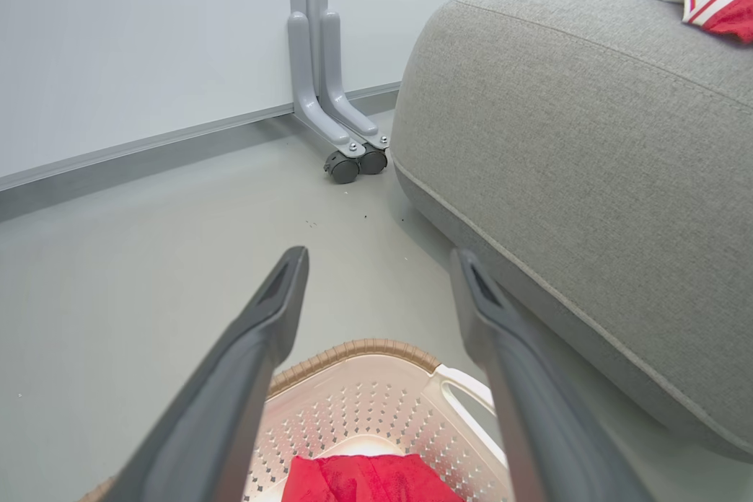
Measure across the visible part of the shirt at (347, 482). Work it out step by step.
Physical size: about 12.9 cm
Edge pixels: (285, 482), (445, 482)
Apparent size = 445 - 285 = 160 px
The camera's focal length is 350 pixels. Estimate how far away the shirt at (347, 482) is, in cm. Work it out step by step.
Depth = focal length * physical size / apparent size = 350 * 12.9 / 160 = 28.2 cm
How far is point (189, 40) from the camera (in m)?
0.526
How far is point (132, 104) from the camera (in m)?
0.525
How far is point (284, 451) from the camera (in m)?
0.292
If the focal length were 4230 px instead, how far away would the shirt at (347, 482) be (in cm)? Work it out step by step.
Depth = focal length * physical size / apparent size = 4230 * 12.9 / 160 = 341.0 cm
